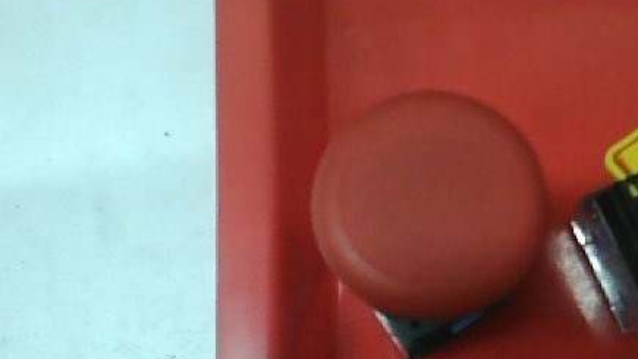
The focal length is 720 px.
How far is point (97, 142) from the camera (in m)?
0.201
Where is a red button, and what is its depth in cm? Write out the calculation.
Position in the image: (430, 202)
Opposite edges: (313, 205), (544, 205)
Span in pixels = 544 − 313 = 231 px
Actual span ≈ 3.7 cm
Distance from the camera = focal length × actual span ÷ span in pixels = 720 × 3.7 ÷ 231 = 11.5 cm
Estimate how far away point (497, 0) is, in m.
0.205
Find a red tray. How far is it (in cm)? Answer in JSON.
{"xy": [593, 37], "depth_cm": 20.2}
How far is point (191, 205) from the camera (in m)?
0.197
